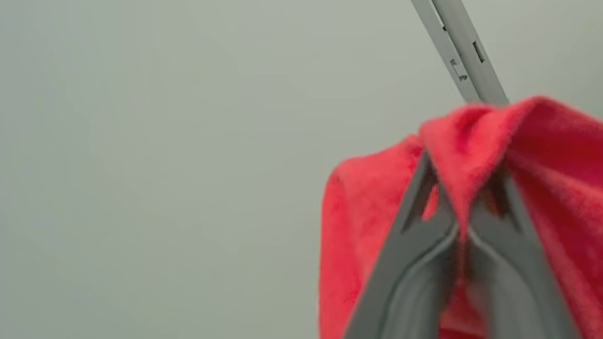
> please estimate depth for the point at <82, 244>
Use millimetres.
554 mm
> Report the depth value at the point at <73, 147>. Use millimetres.
541 mm
> At what distance from the camera does the point at <27, 32> appear? Use millimetres.
513 mm
> I'd like the distance from the camera to the point at <246, 337>. Use millimetres.
634 mm
> From this vantage point, how far off is the point at <269, 129>? Use millimetres.
627 mm
> Which one is closer to the lens, the point at <248, 287> or the point at <33, 324>, in this image?
the point at <33, 324>
> Using depth, how far is the point at <33, 324> from the point at <82, 244>? Use millimetres.
76 mm
